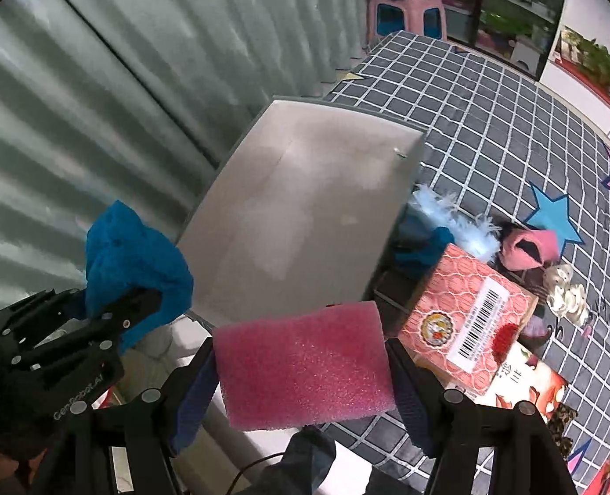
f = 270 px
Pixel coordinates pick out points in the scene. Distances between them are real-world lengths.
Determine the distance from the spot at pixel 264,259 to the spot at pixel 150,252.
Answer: ~8 inches
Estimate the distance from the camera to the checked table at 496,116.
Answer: It's roughly 14 inches from the lens.
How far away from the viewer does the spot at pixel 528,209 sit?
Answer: It's 12 inches away.
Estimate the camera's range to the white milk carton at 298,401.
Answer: I don't see a white milk carton.
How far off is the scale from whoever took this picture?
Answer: I can't spot any scale.
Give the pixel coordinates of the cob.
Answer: I can't tell, because I don't see any cob.
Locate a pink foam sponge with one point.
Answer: 304,365
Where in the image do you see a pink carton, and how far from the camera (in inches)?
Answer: 470,322, 6 inches
